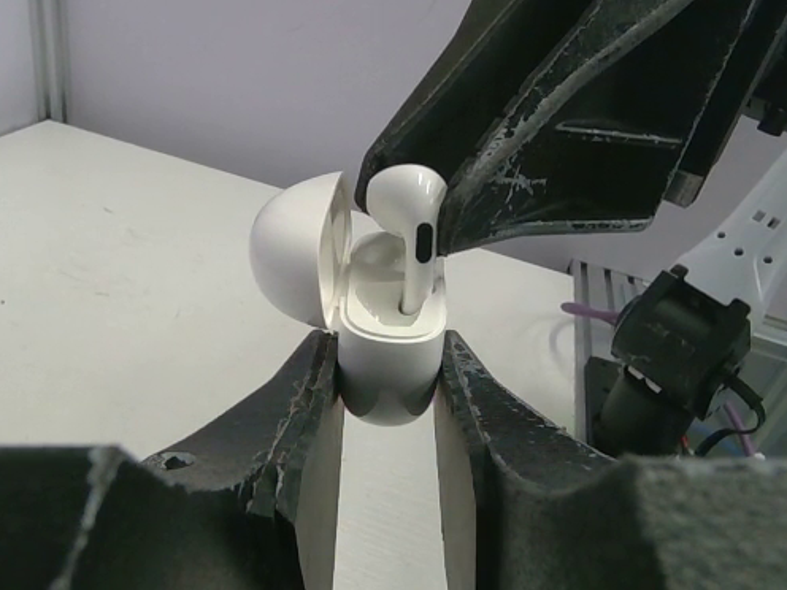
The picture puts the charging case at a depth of 11.8 cm.
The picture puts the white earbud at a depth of 11.8 cm.
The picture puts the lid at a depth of 11.3 cm.
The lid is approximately 2.0 cm in width.
